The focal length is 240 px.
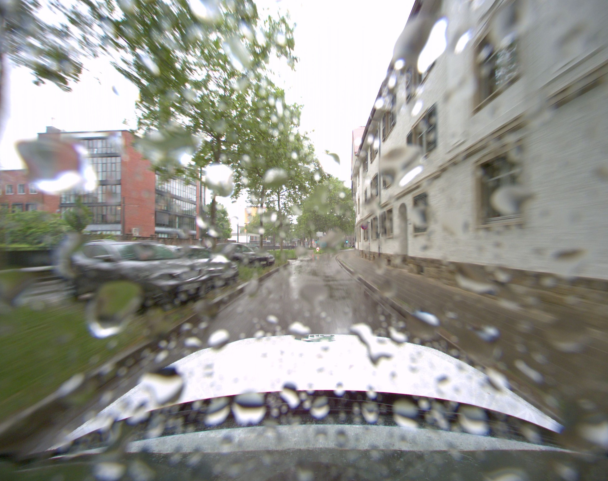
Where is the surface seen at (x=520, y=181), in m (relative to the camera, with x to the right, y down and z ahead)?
(4.34, -1.17, 4.73)

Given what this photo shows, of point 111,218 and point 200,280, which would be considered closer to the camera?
point 200,280

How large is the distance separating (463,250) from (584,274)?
3.09 meters

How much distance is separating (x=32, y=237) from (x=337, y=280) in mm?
30913

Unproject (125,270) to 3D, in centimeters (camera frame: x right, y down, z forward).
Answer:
(-362, 60, 507)

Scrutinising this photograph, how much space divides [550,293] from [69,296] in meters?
8.74

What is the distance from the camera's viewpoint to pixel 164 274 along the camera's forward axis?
17.4 feet

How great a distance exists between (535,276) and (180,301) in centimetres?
713

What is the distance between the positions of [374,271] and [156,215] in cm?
4188

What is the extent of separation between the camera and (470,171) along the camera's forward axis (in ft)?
20.8

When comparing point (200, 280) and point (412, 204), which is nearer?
point (200, 280)

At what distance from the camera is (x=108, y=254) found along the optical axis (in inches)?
219

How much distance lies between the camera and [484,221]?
602 cm

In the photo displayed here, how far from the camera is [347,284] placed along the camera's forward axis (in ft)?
27.5

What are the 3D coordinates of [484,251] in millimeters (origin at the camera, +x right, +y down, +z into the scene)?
(4456, 254, 5828)

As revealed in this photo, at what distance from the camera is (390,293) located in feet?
20.5

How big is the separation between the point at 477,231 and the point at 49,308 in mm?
8839

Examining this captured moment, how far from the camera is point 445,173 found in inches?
298

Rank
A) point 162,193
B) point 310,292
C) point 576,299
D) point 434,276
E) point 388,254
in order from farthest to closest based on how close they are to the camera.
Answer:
point 162,193 > point 388,254 > point 434,276 > point 310,292 > point 576,299

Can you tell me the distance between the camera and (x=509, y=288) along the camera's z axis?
16.2ft

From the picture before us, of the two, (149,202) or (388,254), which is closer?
(388,254)

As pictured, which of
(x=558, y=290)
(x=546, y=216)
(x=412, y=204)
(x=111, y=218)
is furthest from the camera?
(x=111, y=218)

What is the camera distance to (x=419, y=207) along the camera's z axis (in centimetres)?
966
